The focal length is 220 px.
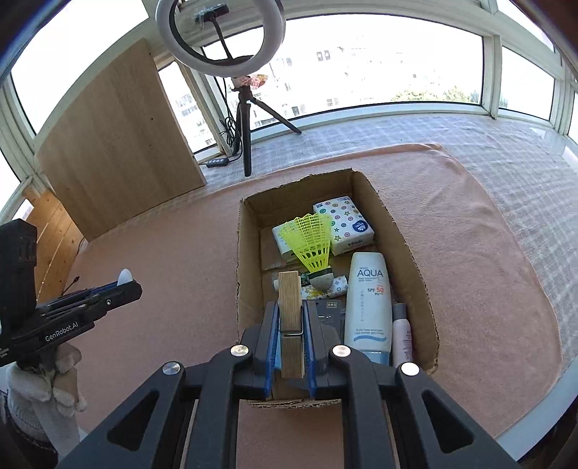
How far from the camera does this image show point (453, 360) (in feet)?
0.561

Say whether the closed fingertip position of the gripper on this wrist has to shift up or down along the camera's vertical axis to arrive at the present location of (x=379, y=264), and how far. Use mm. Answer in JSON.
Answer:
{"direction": "up", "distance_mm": 21}

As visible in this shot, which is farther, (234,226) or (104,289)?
(234,226)

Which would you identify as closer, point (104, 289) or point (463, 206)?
point (104, 289)

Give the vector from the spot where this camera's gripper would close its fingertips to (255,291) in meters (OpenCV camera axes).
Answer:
(-0.041, 0.011, 0.127)

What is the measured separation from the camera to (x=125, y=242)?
461mm

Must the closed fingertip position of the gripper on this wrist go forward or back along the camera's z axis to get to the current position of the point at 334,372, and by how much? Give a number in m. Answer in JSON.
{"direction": "back", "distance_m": 0.061}

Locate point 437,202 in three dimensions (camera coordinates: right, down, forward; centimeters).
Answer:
(23.3, -7.6, 29.0)

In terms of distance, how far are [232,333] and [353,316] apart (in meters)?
0.150

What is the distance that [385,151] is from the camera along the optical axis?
38.7cm

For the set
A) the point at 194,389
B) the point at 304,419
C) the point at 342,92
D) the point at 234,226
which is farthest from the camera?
the point at 342,92

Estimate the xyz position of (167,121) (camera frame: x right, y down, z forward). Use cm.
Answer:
(-26.5, -28.0, 36.8)

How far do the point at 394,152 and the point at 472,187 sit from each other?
173mm

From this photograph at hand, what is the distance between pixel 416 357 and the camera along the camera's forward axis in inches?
7.00

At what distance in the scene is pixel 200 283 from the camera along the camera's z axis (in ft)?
1.046

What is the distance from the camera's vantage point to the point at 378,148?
39.2 cm

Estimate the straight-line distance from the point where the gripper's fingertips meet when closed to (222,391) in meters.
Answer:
0.079

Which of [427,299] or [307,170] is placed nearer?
[427,299]

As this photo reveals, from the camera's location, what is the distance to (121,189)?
1.506 ft

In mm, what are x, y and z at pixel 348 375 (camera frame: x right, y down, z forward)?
(19, 42, 64)

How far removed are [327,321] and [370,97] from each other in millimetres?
599

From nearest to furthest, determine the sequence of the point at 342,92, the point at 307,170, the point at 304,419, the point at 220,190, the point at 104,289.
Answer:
1. the point at 104,289
2. the point at 304,419
3. the point at 307,170
4. the point at 220,190
5. the point at 342,92

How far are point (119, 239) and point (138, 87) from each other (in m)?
0.398

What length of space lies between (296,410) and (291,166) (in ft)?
1.368

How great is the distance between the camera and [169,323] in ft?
0.953

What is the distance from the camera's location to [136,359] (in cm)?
26.5

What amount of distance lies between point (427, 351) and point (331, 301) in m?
0.114
